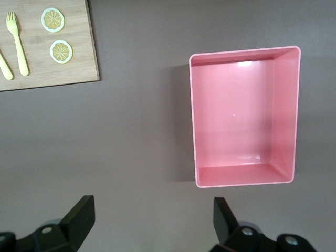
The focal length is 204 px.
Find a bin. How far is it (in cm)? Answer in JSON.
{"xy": [244, 181], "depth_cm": 50.7}
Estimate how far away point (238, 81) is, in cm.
54.9
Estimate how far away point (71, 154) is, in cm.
60.7
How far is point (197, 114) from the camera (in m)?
0.57
